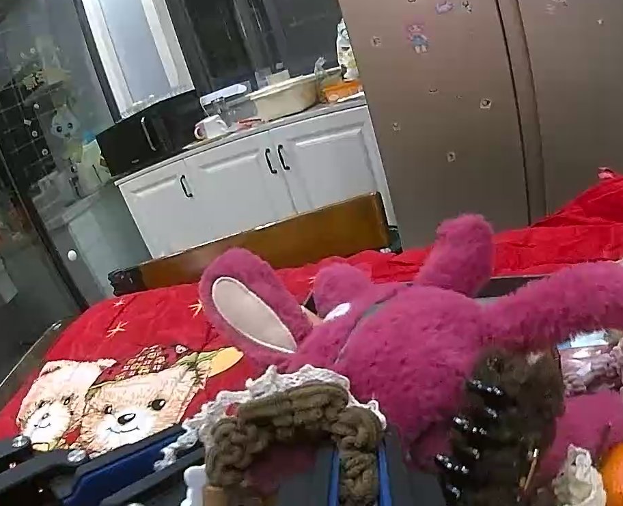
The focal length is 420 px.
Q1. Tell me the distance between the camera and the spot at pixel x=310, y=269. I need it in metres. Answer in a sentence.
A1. The camera is separated from the spot at pixel x=310, y=269 by 0.429 meters.

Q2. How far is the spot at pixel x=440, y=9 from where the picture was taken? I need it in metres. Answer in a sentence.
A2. The spot at pixel x=440, y=9 lies at roughly 0.891 meters from the camera.

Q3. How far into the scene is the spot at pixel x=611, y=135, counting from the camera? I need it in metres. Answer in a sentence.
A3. In camera coordinates, the spot at pixel x=611, y=135 has a depth of 0.875 meters.

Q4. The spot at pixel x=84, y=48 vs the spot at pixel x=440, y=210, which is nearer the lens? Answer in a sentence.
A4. The nearer to the camera, of the spot at pixel x=84, y=48 and the spot at pixel x=440, y=210, is the spot at pixel x=440, y=210.

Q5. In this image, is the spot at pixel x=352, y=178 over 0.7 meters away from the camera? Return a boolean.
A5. true

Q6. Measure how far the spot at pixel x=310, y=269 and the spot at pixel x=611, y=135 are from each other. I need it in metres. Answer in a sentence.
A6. The estimated distance from the spot at pixel x=611, y=135 to the spot at pixel x=310, y=269 is 0.960 meters.

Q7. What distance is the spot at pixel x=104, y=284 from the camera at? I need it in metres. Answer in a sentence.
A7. From the viewpoint of this photo, the spot at pixel x=104, y=284 is 2.011 meters away.

